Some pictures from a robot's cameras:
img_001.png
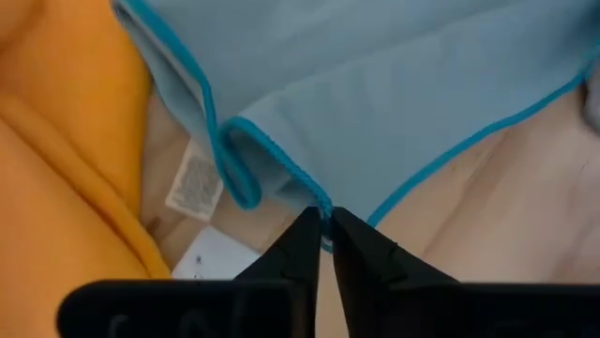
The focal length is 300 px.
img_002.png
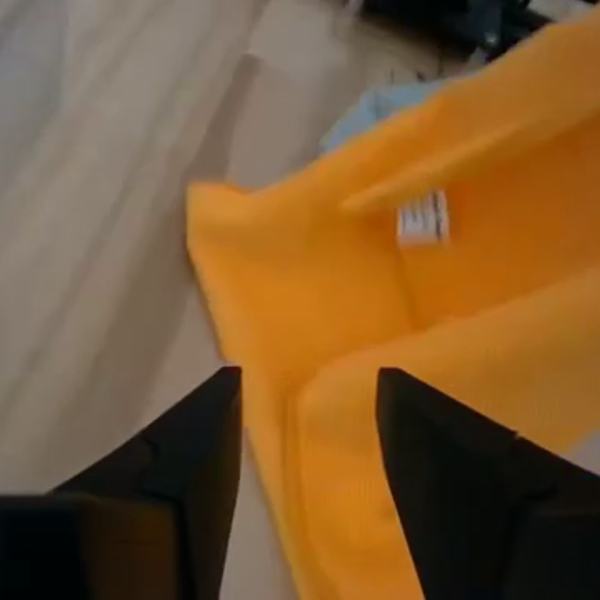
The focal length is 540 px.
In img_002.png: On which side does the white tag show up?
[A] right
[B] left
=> A
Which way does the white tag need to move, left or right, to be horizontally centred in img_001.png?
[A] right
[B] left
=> A
